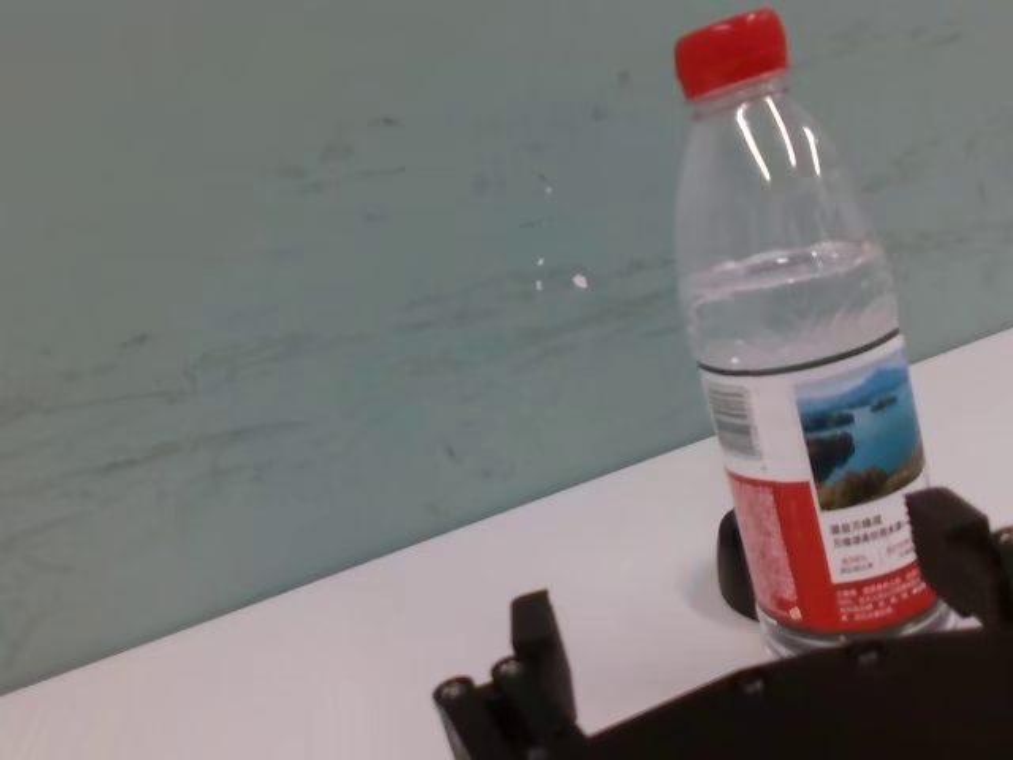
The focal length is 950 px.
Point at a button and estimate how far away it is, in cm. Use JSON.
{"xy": [732, 561], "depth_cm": 39.9}
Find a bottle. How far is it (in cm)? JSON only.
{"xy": [800, 339], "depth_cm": 27.8}
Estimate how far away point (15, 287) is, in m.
0.487
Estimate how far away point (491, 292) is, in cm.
56.4
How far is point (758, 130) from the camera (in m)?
0.282
